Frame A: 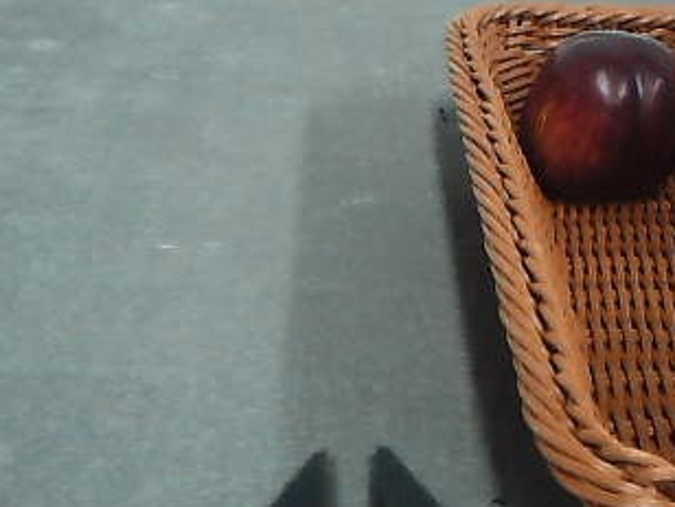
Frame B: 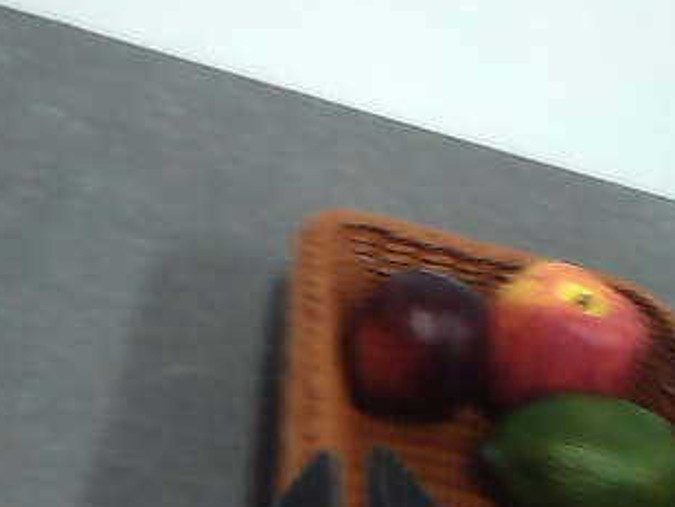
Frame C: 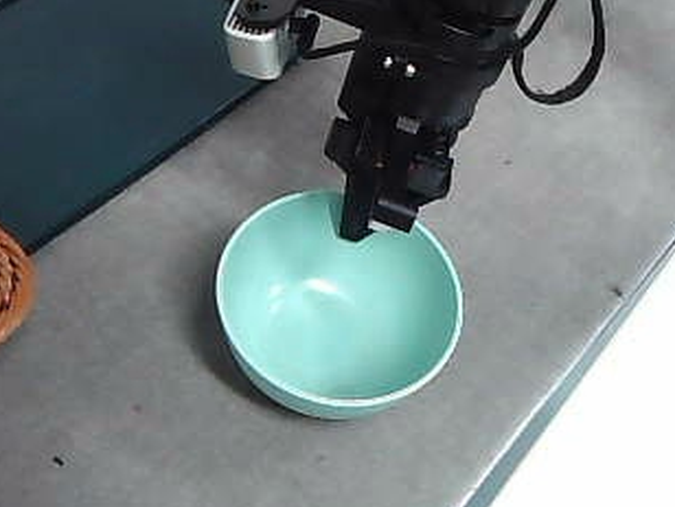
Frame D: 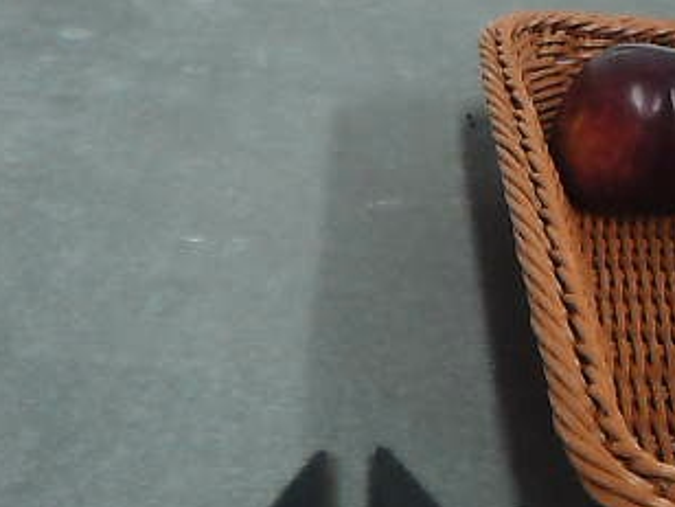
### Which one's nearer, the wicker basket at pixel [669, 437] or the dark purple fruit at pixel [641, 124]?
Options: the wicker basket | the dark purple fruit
the wicker basket

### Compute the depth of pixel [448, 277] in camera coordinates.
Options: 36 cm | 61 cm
36 cm

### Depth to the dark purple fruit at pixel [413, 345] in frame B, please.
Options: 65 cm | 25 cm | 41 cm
41 cm

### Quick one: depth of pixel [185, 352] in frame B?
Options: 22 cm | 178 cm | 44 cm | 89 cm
44 cm

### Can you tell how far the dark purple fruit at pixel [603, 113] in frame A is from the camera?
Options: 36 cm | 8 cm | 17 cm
36 cm

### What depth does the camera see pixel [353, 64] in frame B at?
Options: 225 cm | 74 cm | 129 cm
74 cm

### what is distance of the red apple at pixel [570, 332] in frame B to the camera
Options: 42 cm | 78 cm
42 cm

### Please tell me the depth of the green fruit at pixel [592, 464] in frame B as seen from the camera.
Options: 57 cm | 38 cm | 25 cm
38 cm

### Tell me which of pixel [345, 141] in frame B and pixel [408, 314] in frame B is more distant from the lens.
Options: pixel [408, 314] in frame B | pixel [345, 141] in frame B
pixel [345, 141] in frame B

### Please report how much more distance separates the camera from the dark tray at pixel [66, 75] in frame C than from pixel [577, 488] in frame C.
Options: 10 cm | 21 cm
10 cm

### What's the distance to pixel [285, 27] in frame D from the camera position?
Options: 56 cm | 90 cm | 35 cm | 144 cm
56 cm

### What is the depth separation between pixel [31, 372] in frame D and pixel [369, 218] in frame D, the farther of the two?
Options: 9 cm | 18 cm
9 cm

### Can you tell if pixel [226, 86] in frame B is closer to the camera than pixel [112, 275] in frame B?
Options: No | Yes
No

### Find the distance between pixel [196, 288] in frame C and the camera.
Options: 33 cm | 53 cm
53 cm

